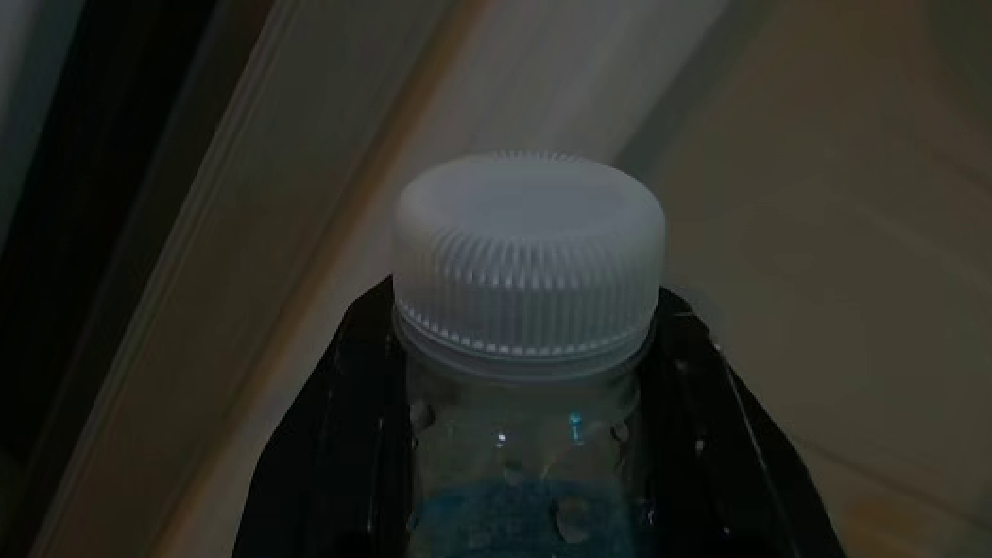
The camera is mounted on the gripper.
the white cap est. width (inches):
1.0
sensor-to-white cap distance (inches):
2.7
